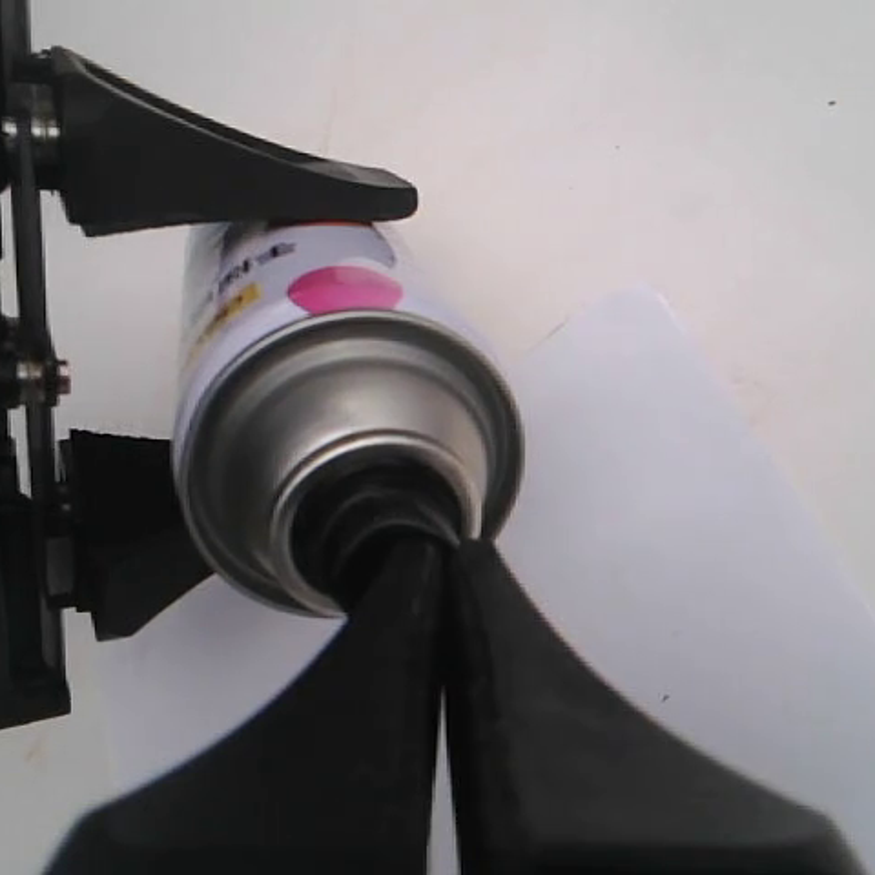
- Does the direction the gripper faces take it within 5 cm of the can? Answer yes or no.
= Yes
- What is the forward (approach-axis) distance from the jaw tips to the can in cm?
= 2.6
